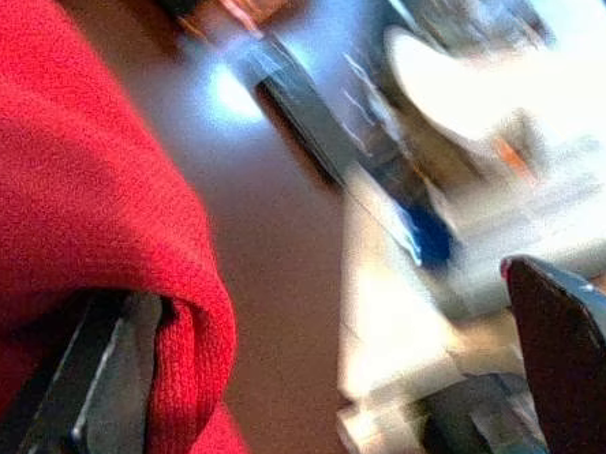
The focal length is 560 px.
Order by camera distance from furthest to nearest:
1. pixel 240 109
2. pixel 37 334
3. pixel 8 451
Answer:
pixel 240 109 → pixel 37 334 → pixel 8 451

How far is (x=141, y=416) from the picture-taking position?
83 mm

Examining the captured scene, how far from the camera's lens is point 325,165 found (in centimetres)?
50.0

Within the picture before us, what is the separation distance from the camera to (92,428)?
67 millimetres

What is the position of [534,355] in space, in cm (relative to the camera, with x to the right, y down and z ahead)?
(4.1, 2.3, 9.9)

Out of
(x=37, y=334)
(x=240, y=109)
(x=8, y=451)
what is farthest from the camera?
(x=240, y=109)

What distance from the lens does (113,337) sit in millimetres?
73

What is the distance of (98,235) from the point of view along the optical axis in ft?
0.243

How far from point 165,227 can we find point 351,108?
575 millimetres

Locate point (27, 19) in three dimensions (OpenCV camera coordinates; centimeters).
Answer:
(-5.3, -4.0, 10.5)

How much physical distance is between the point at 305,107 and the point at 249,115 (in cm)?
8.5

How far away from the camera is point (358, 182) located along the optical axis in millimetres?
536

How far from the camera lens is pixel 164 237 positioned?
0.081 metres

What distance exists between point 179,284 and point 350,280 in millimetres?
385

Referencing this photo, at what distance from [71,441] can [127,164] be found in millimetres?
38

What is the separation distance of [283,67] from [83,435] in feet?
1.572

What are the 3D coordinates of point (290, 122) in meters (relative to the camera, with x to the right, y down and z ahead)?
(-0.012, -0.093, 0.486)

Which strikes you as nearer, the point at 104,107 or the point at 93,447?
the point at 93,447

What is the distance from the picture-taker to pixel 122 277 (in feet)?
0.252

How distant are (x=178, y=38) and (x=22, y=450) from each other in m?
0.381

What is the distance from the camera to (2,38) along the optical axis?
0.102m

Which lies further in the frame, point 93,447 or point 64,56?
point 64,56
